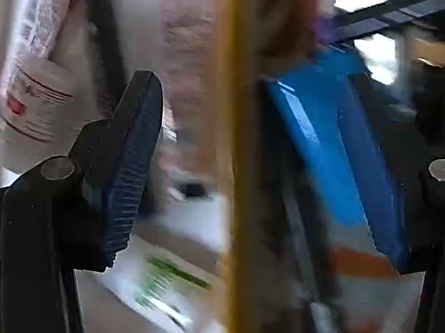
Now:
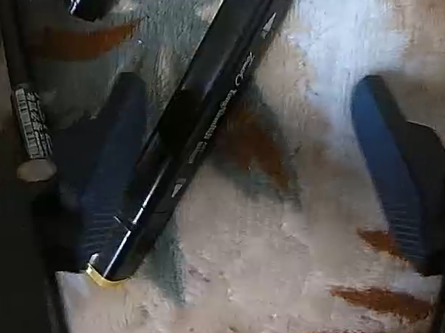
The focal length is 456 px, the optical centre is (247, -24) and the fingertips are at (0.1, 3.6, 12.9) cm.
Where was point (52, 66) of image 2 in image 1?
[342, 280]
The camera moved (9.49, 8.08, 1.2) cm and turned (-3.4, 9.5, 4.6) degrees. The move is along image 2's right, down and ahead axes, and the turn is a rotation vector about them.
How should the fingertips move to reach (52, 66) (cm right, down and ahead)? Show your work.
Match in image 1: (342, 280)
Lens distortion: too large to triangulate
Estimated depth: about 15.4 cm
Right of the camera: about -7.1 cm
Down from the camera: about 3.3 cm
From the fingertips = (right, down, depth) - fingertips = (-7.1, 3.3, 15.4) - (0.1, 3.6, 12.9) = (-7.2, -0.3, 2.5) cm
Would closing now pinch that exact spot? no
